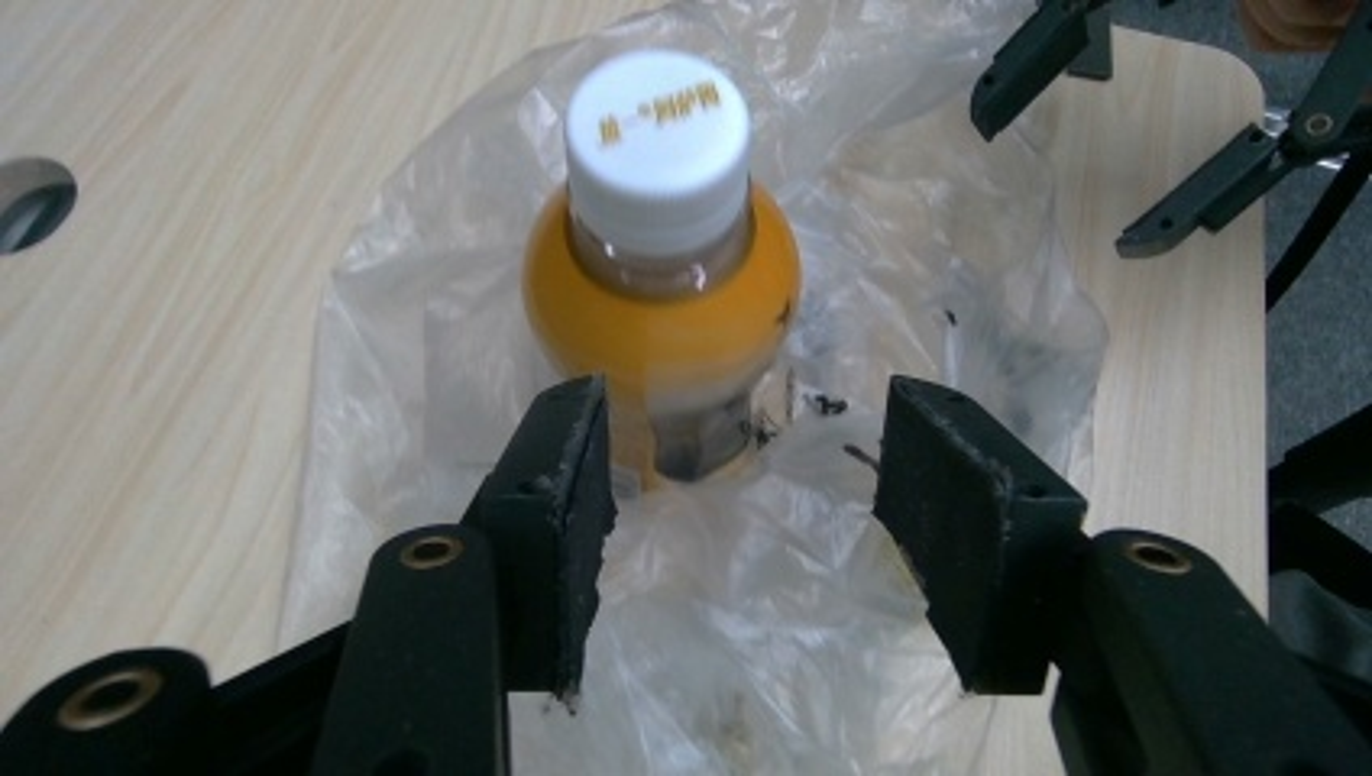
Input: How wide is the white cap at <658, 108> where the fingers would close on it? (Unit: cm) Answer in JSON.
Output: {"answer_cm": 2.7}
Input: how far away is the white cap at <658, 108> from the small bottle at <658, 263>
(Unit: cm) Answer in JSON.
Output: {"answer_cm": 2.5}
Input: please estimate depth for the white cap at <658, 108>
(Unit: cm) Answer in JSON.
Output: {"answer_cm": 11.0}
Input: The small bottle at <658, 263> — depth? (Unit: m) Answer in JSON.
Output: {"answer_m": 0.121}
